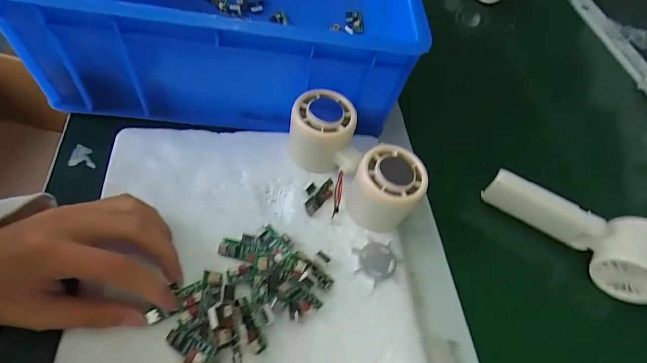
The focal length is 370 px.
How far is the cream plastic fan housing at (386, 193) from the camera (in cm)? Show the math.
Opposite edges: (406, 149), (369, 230)
True size ≈ 7.5 cm
Apparent size = √((406 − 369)² + (230 − 149)²) = 89 px
Distance from the camera = focal length × true size ÷ apparent size = 370 × 7.5 ÷ 89 = 31.2 cm
